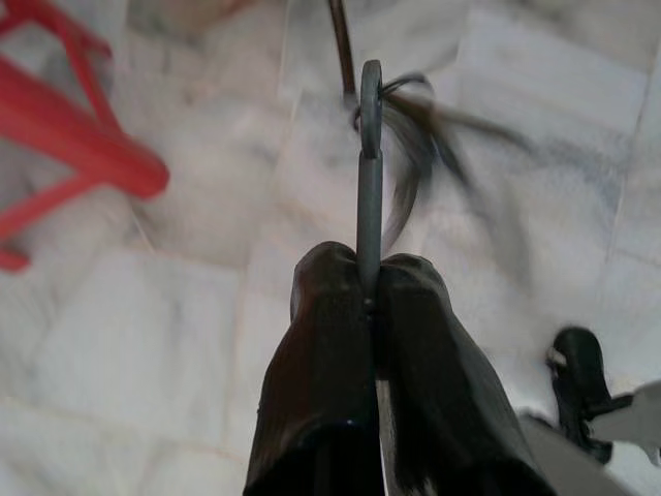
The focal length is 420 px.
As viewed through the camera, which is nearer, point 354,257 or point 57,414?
point 354,257

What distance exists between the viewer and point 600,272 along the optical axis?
665 mm

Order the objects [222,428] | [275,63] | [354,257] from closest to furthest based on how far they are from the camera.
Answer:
[354,257], [222,428], [275,63]

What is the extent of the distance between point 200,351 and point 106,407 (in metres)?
0.182

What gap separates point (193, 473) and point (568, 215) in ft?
2.401

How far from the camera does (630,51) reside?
2.447 feet

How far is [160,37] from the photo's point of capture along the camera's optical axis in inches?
32.80

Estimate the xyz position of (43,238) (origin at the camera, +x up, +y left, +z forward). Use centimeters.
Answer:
(1.8, 52.8, 76.0)

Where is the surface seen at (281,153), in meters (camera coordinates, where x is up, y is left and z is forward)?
(0.167, 0.092, 0.742)

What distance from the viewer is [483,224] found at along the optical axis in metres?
0.690

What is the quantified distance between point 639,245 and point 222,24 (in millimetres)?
847

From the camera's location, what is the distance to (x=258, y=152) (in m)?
0.747

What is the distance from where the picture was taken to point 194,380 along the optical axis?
2.241 feet

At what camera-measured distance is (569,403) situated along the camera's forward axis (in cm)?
58.1

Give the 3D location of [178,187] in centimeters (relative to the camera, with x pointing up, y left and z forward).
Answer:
(10.8, 27.9, 75.0)

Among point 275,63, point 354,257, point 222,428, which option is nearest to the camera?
point 354,257

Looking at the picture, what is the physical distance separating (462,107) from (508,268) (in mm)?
287

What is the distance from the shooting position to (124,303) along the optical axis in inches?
28.21

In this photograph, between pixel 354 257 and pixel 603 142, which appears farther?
pixel 603 142

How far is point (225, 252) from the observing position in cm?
71.6

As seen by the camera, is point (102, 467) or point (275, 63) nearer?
point (102, 467)

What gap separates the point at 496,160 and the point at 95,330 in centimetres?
74.0

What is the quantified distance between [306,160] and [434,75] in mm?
274
